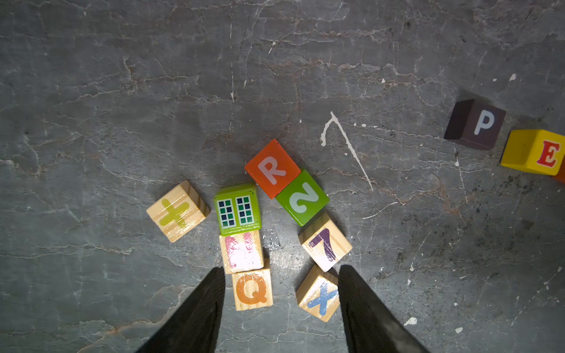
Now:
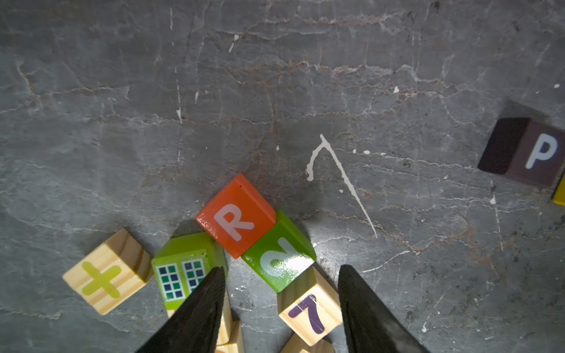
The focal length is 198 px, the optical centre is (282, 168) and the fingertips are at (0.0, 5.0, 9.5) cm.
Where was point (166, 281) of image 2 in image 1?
[223, 212]
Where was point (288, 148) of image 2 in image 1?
[308, 121]
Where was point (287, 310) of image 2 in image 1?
[307, 241]
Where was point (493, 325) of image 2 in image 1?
[465, 266]
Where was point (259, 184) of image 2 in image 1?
[287, 147]
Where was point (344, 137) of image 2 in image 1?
[348, 114]
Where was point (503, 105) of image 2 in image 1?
[459, 92]
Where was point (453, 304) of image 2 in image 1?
[433, 247]
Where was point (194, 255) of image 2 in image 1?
[244, 192]
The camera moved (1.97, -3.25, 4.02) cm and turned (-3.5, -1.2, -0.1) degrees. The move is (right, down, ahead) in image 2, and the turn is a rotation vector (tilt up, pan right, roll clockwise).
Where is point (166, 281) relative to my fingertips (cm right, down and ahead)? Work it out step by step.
In image 1: (223, 212)
Lens distortion: small
Corrected for the turn = (223, 212) rotated by (3.5, 1.2, 0.1) degrees = (228, 199)
Disparity in y = 199 - 281 = -82 px
Pixels from centre = 199 - 168 = 31 px
Depth = (focal length × move down - pixels from centre × move ahead) / disparity = (198 × (-3.25) - 31 × 4.02) / (-82) = (-643.5 - 124.62) / (-82) = -768.12 / (-82) = 9.4 cm
Right of the camera ≈ -5.5 cm
Down from the camera ≈ 5.1 cm
From the fingertips = (right, down, depth) - fingertips = (-5.5, 5.1, 9.4) - (0.0, 5.0, 9.5) = (-5.5, 0.1, -0.1) cm
Between the fingers? no
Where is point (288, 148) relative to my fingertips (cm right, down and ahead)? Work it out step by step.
In image 1: (308, 121)
Lens distortion: small
Corrected for the turn = (308, 121) rotated by (3.5, 1.2, 0.1) degrees = (313, 108)
Disparity in y = 108 - 148 = -40 px
Pixels from centre = 108 - 168 = -60 px
Depth = (focal length × move down - pixels from centre × move ahead) / disparity = (198 × (-3.25) - (-60) × 4.02) / (-40) = (-643.5 - (-241.2)) / (-40) = -402.3 / (-40) = 10.1 cm
Right of the camera = (x - centre x) × depth / focal length = (288 - 282) × 10.1 / 198 = 0.3 cm
Down from the camera = (y - centre y) × depth / focal length = (148 - 168) × 10.1 / 198 = -1.0 cm
From the fingertips = (right, down, depth) - fingertips = (0.3, -1.0, 10.1) - (0.0, 5.0, 9.5) = (0.3, -6.0, 0.6) cm
Between the fingers? no
